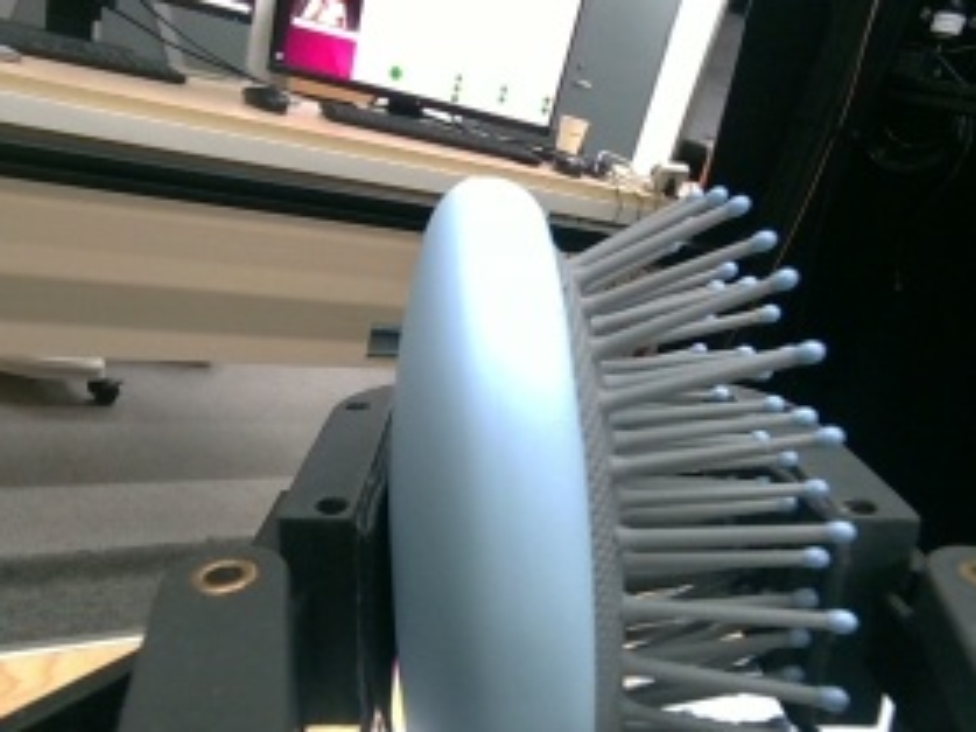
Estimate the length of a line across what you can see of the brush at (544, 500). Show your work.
Actual size ≈ 4.6 cm
Opposite edges: (393, 500), (806, 500)
Size in pixels = 806 - 393 = 413 px
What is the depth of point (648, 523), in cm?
8.6
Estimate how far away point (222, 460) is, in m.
1.61
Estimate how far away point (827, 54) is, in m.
1.18
